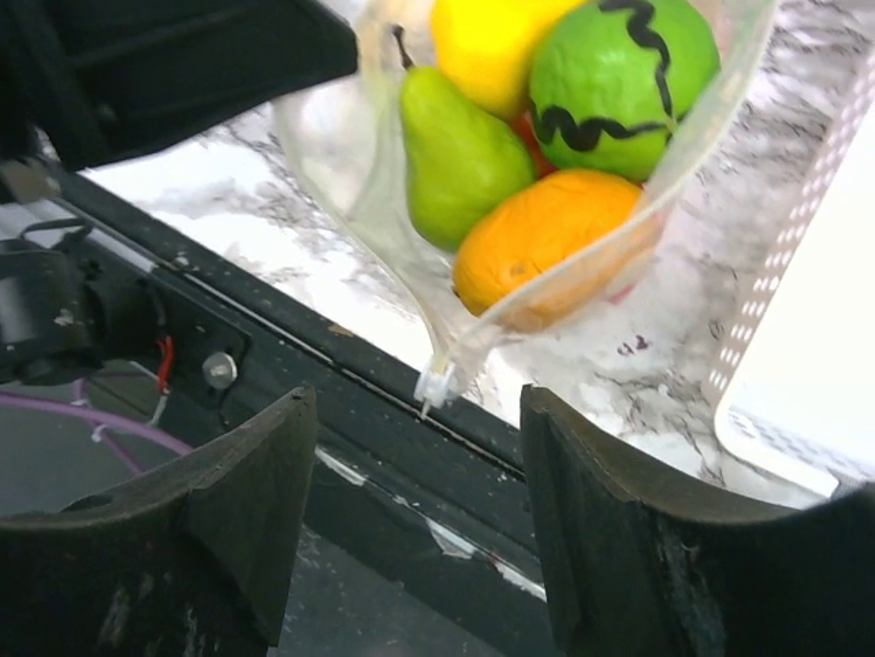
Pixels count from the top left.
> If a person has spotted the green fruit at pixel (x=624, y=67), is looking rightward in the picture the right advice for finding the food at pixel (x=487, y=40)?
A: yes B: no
B
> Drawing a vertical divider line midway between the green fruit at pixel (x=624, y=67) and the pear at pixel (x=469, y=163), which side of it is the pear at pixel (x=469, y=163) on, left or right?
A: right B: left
B
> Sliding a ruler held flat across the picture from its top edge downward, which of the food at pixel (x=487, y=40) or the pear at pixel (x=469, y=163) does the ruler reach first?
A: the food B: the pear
A
